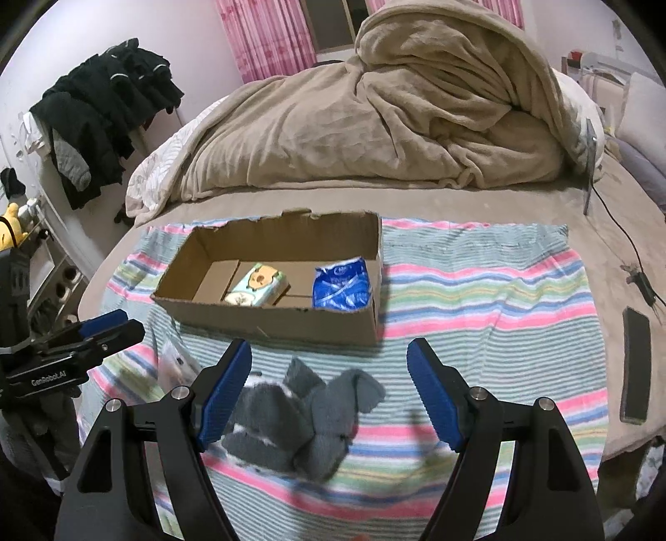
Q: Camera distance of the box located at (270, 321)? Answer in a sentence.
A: The estimated depth of the box located at (270, 321) from the camera is 21.8 cm.
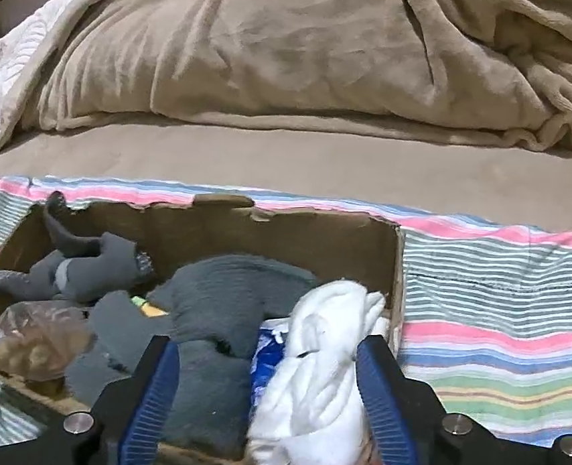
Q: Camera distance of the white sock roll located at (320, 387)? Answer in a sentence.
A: The estimated depth of the white sock roll located at (320, 387) from the camera is 15.0 cm.
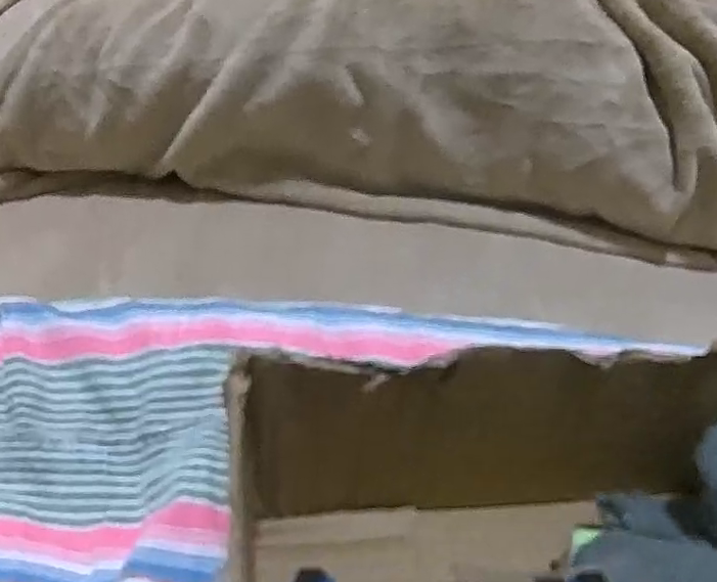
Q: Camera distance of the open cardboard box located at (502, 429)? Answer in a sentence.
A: The estimated depth of the open cardboard box located at (502, 429) from the camera is 18.5 cm.
